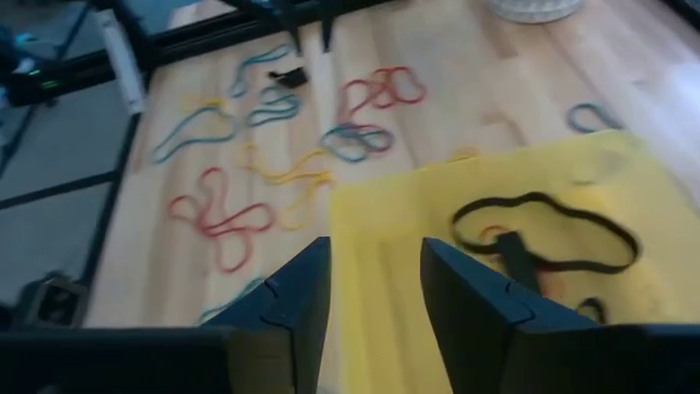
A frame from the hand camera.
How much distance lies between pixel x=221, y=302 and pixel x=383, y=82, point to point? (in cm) That's roughly 32.7 cm.
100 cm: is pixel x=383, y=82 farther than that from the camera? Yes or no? no
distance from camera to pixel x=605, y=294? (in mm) Approximately 278 mm.
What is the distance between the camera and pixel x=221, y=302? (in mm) It's roughly 346 mm from the lens.
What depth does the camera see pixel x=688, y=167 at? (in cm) Looks like 32.0 cm.
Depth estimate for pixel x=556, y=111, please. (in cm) Somewhere near 38.5 cm.
